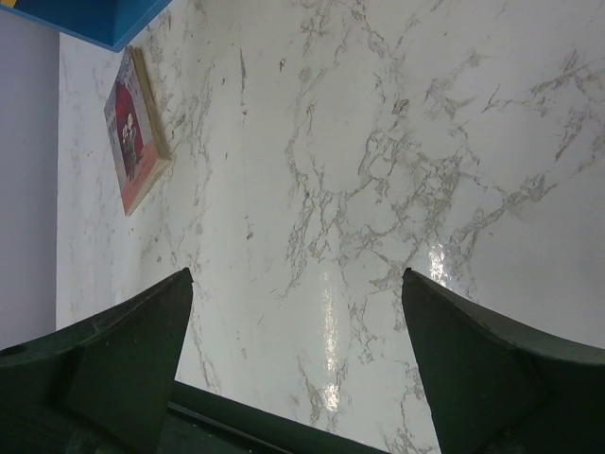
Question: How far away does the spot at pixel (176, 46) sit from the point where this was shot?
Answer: 44.4 centimeters

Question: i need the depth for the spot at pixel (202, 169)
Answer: 39.6 centimeters

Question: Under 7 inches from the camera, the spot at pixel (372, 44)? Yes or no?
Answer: no

